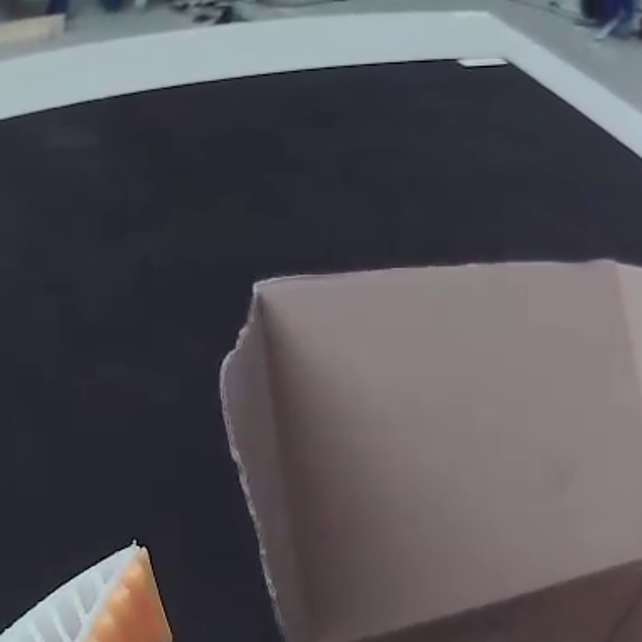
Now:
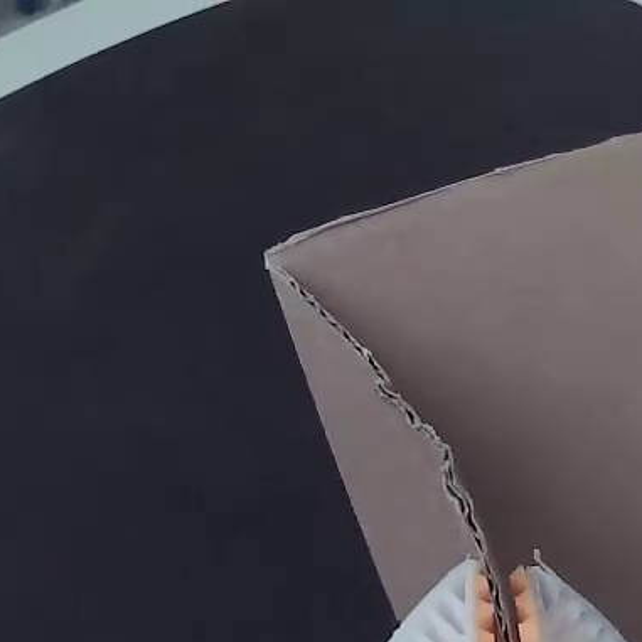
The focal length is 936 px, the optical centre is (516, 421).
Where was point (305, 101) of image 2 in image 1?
[332, 179]
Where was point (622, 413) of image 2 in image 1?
[464, 431]
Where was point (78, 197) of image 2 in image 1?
[134, 208]
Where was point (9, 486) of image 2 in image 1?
[38, 409]
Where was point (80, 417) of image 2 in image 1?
[103, 375]
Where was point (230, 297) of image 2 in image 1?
[236, 319]
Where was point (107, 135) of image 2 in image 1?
[167, 162]
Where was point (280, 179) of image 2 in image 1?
[297, 238]
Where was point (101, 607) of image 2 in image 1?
[89, 510]
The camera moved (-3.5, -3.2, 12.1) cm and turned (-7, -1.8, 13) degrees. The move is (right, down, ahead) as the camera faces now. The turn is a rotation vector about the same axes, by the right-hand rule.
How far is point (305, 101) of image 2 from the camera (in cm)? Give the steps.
In image 1: (332, 179)
Lens distortion: too large to triangulate
Estimated depth ≈ 58.7 cm
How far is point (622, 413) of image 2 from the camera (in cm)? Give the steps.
In image 1: (464, 431)
Lens distortion: small
With the camera's turn undone = (464, 431) rotated by (7, 1.8, -13) degrees = (484, 325)
Shift in x = 484 - 622 = -138 px
Pixels from centre = 484 - 516 = -32 px
Depth = (focal length × move right - pixels from centre × move ahead) / shift = (936 × (-3.5) - (-32) × 12.1) / (-138) = (-3276 - (-387.2)) / (-138) = -2888.8 / (-138) = 20.9 cm
